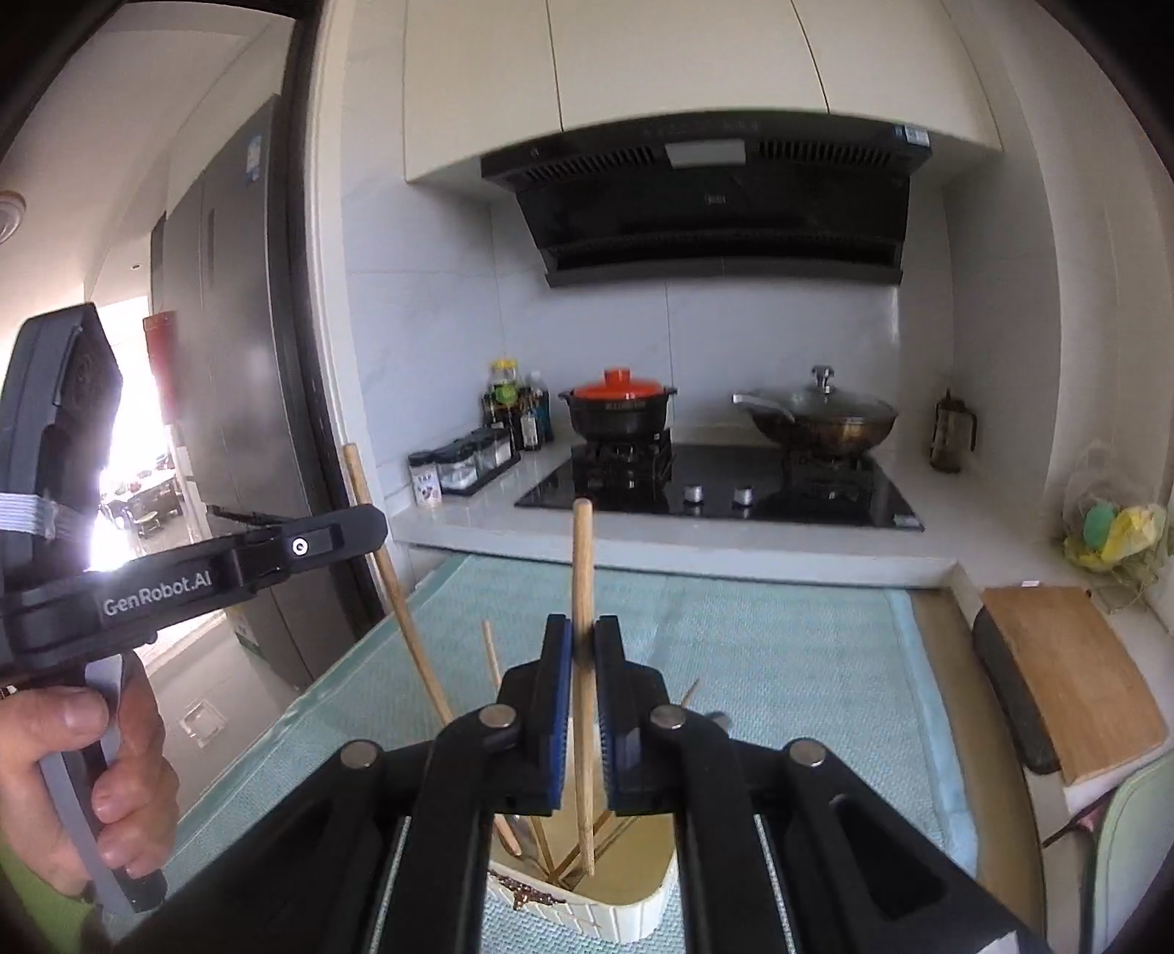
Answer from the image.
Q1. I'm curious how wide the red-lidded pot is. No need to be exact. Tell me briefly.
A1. About 207 mm across.

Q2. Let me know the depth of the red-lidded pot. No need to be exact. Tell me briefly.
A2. Estimated at 869 mm.

